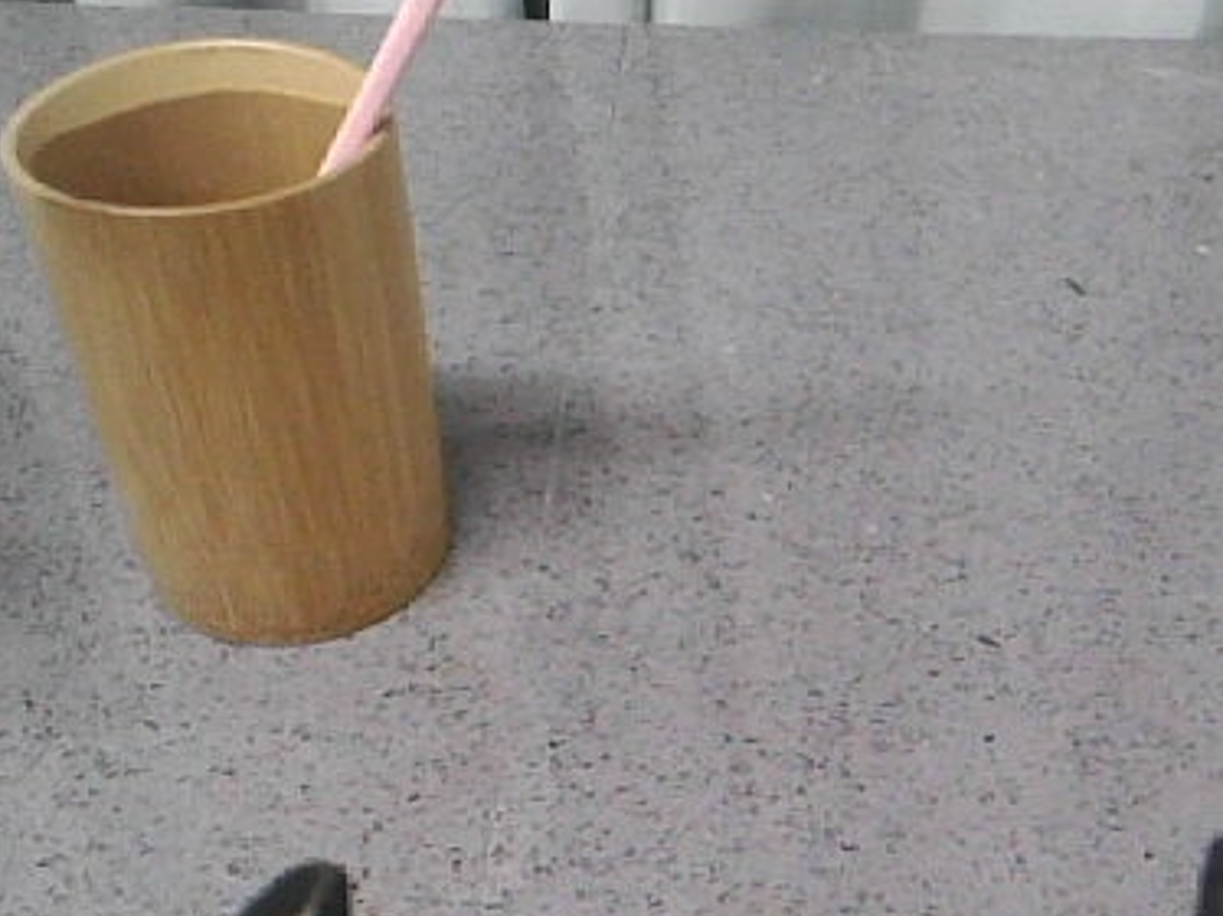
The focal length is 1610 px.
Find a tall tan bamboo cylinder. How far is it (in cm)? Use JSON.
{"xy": [240, 305], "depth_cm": 34.0}
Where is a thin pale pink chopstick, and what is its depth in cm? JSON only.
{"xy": [413, 4], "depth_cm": 33.8}
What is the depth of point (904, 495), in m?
0.47
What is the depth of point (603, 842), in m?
0.37
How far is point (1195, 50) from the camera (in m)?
0.68
